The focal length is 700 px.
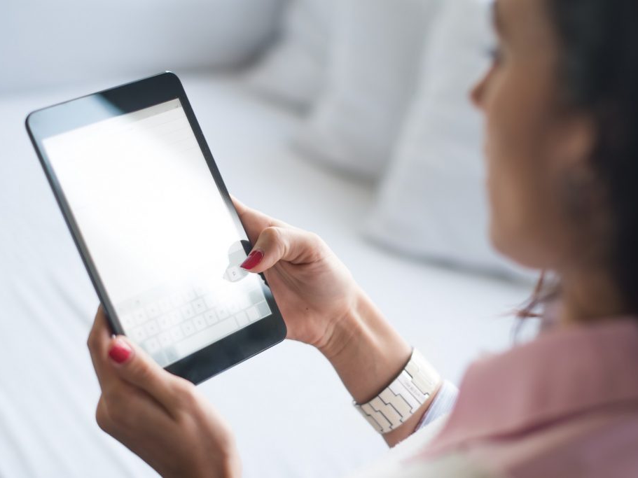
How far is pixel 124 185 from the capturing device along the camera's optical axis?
59 cm

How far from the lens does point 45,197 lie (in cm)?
108

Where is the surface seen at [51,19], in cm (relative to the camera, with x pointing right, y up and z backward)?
(-52, 43, -137)

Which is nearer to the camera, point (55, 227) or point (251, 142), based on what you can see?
point (55, 227)

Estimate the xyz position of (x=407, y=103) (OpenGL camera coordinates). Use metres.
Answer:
(0.16, 0.24, -1.25)

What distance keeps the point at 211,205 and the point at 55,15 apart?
0.94 metres

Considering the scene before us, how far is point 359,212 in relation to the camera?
119 centimetres

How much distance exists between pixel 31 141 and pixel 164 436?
0.25 meters

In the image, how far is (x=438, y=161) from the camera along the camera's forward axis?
106 centimetres

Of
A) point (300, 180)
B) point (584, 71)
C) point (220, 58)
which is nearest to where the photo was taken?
point (584, 71)

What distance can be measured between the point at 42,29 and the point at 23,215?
514mm

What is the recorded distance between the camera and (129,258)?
0.58 m

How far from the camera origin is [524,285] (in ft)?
3.59

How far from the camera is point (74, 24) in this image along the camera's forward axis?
1402mm

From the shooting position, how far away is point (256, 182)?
1.19m

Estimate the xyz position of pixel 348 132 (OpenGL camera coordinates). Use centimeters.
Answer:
(5, 19, -126)

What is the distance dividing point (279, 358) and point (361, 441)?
15cm

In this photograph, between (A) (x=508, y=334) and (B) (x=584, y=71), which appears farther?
(A) (x=508, y=334)

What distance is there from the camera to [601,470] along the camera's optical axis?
32cm

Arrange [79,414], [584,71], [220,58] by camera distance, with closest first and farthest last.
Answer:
[584,71] → [79,414] → [220,58]

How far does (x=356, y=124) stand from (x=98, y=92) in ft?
2.38

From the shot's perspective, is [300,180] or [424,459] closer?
[424,459]

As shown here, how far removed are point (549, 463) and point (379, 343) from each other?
0.38 m
